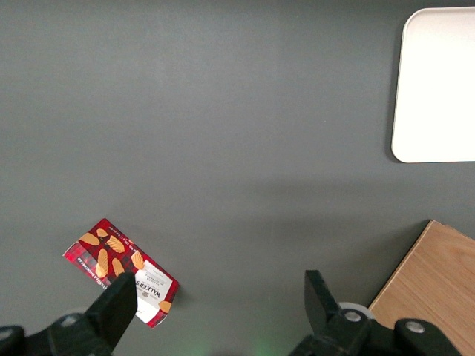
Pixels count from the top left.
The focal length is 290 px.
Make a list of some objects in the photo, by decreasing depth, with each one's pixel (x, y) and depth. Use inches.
red cookie box: [104, 252]; 20.9 in
white tray: [435, 112]; 20.8 in

